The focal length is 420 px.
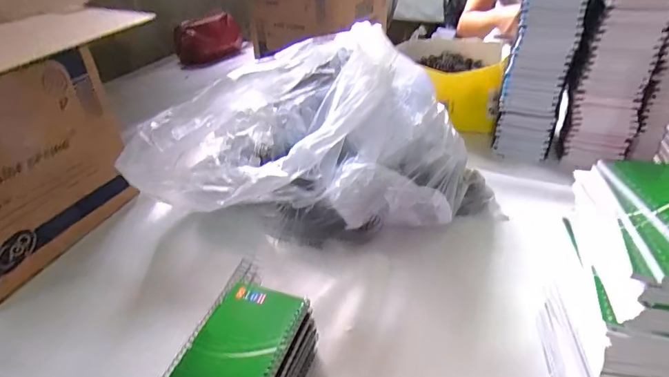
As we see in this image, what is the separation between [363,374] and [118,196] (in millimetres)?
457

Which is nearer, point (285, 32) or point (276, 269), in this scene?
point (276, 269)

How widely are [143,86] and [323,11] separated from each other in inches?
20.37

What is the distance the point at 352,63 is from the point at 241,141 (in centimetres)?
21.4

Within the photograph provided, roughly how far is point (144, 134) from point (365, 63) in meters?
0.305

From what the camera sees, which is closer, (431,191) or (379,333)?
(379,333)

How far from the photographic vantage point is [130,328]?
1.794ft

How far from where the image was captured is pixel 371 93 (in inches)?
18.99

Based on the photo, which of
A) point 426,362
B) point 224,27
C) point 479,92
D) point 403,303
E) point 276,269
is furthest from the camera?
point 224,27

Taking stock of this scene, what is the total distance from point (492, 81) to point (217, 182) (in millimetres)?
540

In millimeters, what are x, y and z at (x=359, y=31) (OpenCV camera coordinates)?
(32, -197, 526)

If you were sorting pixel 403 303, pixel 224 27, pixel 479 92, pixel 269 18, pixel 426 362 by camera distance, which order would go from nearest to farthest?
1. pixel 426 362
2. pixel 403 303
3. pixel 479 92
4. pixel 269 18
5. pixel 224 27

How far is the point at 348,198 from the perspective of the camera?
559 millimetres

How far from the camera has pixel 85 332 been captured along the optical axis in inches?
20.53

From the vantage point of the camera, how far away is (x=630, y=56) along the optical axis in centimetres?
60.3

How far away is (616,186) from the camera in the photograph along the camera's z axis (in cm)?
30.2

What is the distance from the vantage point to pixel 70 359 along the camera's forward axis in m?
0.501

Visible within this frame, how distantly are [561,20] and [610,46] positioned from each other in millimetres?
81

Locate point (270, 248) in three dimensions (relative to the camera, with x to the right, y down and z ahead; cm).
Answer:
(-9.0, 8.4, 58.0)

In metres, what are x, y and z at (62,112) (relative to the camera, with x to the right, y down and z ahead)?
(-0.356, -0.099, 0.548)

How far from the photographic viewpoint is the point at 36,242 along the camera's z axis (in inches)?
21.52

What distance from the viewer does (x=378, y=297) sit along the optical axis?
0.494 metres

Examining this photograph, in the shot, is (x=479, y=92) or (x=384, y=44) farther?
(x=479, y=92)
